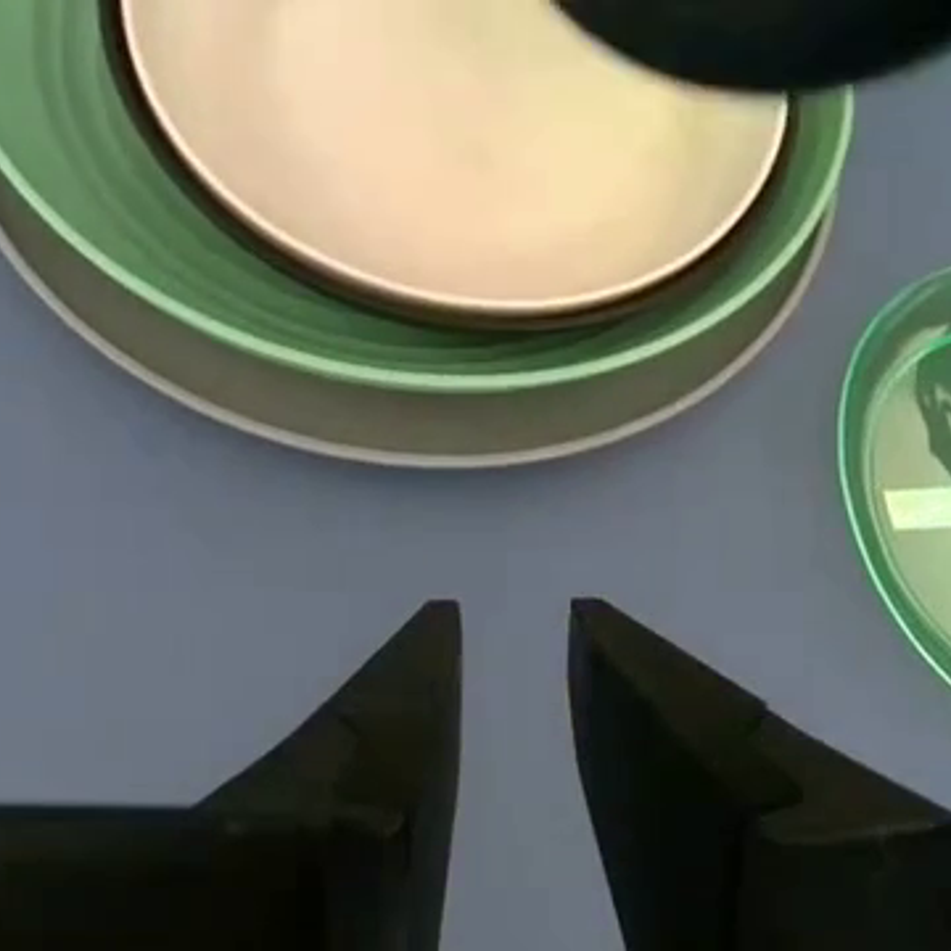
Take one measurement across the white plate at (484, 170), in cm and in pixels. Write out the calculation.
Real size ≈ 15.5 cm
Edges: (186, 159), (775, 159)
Size in pixels = 775 - 186 = 589 px
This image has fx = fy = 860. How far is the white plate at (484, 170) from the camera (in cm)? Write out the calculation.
Distance from the camera = focal length * real size / size in pixels = 860 * 15.5 / 589 = 22.6 cm
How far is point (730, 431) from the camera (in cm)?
24.6
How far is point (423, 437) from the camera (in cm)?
20.9
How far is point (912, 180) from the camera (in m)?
0.29
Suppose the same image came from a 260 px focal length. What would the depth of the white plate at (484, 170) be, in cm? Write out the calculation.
Distance from the camera = focal length * real size / size in pixels = 260 * 15.5 / 589 = 6.8 cm
